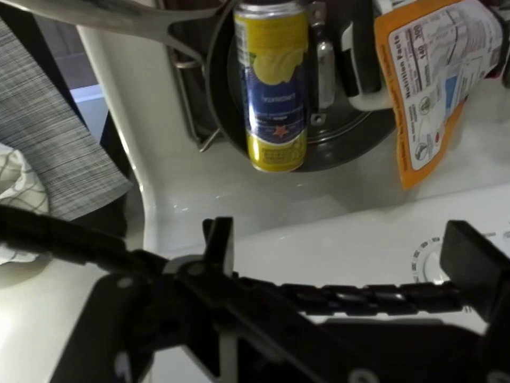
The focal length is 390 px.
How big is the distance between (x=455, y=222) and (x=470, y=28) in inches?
10.21

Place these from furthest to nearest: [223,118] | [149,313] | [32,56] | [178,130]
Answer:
[32,56], [178,130], [223,118], [149,313]

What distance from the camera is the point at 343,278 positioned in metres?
0.36

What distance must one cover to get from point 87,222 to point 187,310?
0.67 m

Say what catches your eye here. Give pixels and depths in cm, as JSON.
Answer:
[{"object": "dark pan", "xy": [344, 154], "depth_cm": 41.1}, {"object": "yellow can", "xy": [276, 87], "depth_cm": 30.7}]

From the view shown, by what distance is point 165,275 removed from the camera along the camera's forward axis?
0.12 m

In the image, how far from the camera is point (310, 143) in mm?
410

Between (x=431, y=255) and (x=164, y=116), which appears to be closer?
(x=431, y=255)

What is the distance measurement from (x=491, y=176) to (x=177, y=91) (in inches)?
14.64

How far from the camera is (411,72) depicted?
0.994 ft

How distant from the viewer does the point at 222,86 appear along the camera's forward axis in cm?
35.3

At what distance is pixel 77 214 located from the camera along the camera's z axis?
693 mm

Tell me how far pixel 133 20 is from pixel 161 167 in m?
0.21

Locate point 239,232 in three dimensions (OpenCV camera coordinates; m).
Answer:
(-0.017, 0.049, 0.461)

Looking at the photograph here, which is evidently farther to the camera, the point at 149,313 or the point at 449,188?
the point at 449,188

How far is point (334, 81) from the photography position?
1.203ft

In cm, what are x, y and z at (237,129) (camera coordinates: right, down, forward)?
(-1.7, -6.0, 37.6)

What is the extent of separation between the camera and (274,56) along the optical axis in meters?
0.29
